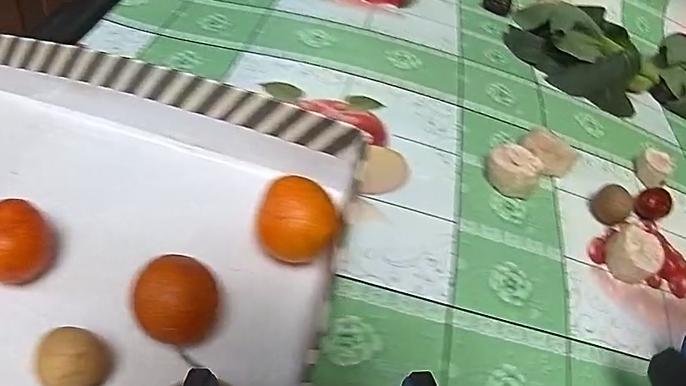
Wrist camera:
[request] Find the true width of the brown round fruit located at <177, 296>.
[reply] approx. 2.9 centimetres
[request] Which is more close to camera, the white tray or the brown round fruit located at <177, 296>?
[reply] the brown round fruit
